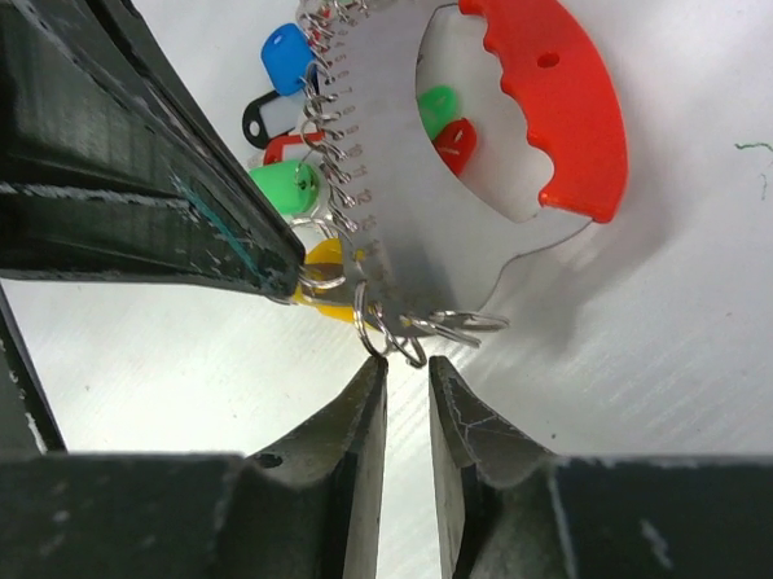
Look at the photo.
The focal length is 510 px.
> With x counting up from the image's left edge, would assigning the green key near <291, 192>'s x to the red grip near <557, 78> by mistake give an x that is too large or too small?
Too small
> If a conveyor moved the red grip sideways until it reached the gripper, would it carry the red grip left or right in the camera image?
Left
